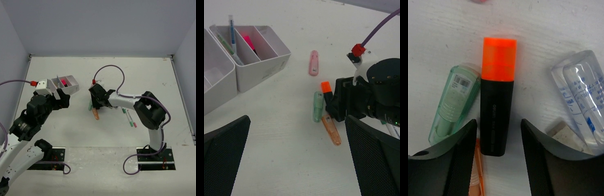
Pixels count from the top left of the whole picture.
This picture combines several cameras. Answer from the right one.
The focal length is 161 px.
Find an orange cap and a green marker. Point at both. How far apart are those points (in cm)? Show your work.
Orange cap: pixel (498, 60), depth ≈ 12.3 cm
Green marker: pixel (453, 104), depth ≈ 13.9 cm
Offset across the image ≈ 5.3 cm
Depth offset = 13.9 − 12.3 = 1.6 cm
Distance = √(offset across the image² + depth offset²) = √(5.3² + 1.6²) = 5.5 cm
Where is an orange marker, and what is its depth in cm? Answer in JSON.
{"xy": [497, 98], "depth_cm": 12.9}
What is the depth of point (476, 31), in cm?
13.4
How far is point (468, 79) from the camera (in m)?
0.13
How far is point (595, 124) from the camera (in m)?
0.12
